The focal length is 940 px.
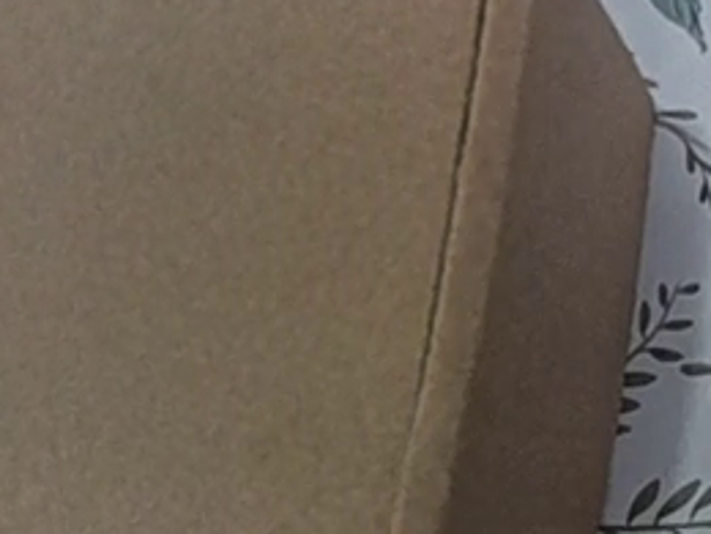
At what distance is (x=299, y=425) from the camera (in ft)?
0.33

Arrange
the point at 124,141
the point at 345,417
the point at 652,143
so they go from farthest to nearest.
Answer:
the point at 652,143
the point at 124,141
the point at 345,417

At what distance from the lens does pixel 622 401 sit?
14.1 cm

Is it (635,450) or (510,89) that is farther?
(635,450)

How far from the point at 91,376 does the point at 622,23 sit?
10.4 centimetres

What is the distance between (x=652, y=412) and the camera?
138 millimetres

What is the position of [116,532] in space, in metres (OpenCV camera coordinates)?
(-0.030, 0.033, 0.110)

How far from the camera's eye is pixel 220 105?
0.12m

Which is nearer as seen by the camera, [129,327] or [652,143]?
[129,327]

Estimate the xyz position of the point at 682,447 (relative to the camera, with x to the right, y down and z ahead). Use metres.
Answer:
(0.050, 0.027, 0.134)

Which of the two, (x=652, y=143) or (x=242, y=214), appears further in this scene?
(x=652, y=143)

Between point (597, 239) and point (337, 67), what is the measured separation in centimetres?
4.3

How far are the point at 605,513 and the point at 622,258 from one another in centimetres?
4.0

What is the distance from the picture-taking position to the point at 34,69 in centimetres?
13.9

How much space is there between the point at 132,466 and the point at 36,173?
4.8cm

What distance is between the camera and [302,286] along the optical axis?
10.5 centimetres

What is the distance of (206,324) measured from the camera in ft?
0.36

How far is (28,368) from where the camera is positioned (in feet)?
0.41

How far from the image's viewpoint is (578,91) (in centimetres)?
11.5

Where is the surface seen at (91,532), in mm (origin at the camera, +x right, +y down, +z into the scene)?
(-33, 34, 112)

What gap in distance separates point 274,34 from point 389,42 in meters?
0.02

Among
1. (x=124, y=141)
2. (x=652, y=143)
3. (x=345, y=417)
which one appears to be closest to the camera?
(x=345, y=417)

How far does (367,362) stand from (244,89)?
4.0 cm
